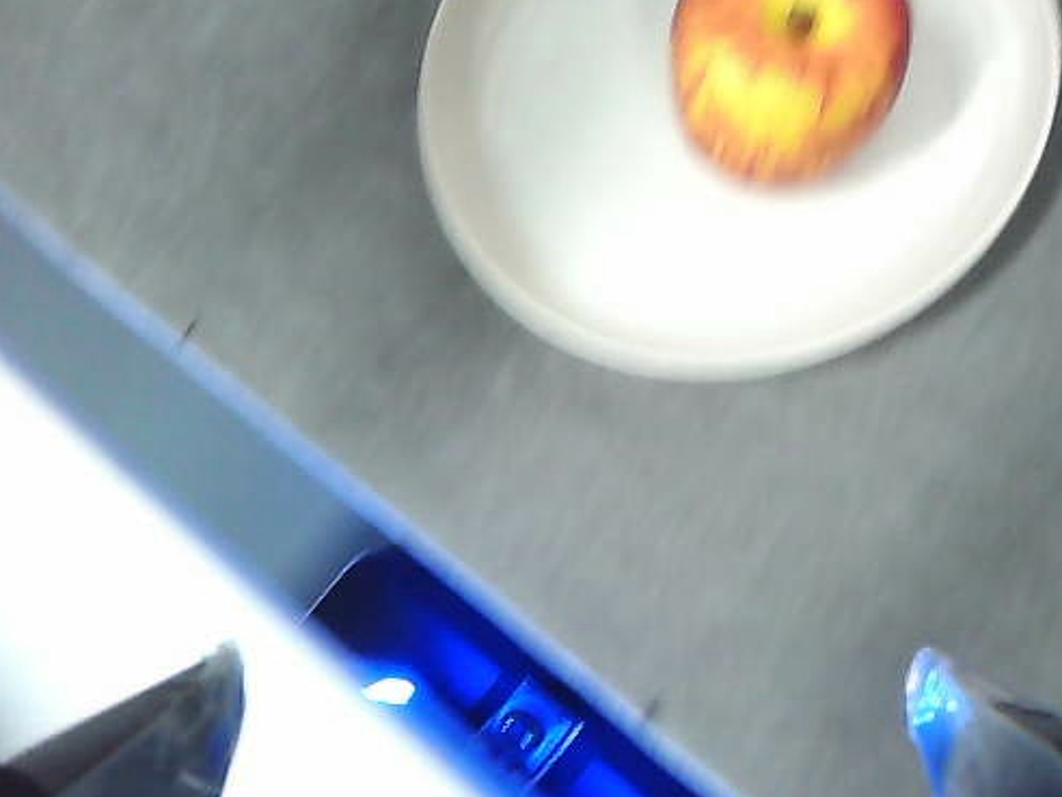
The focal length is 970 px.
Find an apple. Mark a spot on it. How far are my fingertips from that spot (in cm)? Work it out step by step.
Where the fingertips would meet: at (584, 677), depth ≈ 13.4 cm
Apple: at (791, 61), depth ≈ 26.1 cm
Forward = object depth − fingertip depth = 26.1 − 13.4 = 12.7 cm
Right of the fingertips ≈ 5.5 cm
Down from the fingertips ≈ -14.0 cm
Distance = √(forward² + right² + down²) = √(12.7² + 5.5² + (-14.0)²) = 19.7 cm
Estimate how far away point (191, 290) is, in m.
0.361
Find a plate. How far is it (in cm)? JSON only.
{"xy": [657, 266], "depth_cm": 32.5}
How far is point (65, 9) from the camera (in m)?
0.395
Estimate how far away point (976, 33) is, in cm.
31.0
